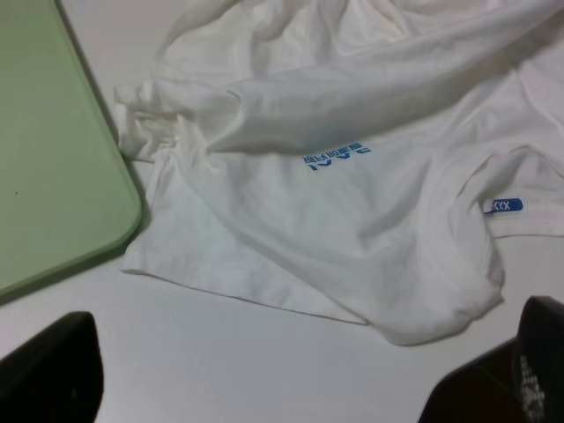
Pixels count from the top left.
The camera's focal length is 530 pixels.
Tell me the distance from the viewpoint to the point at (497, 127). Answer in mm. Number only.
460
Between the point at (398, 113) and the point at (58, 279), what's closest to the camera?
point at (58, 279)
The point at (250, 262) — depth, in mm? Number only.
396
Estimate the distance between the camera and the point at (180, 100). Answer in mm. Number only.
418
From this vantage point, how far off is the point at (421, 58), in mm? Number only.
446
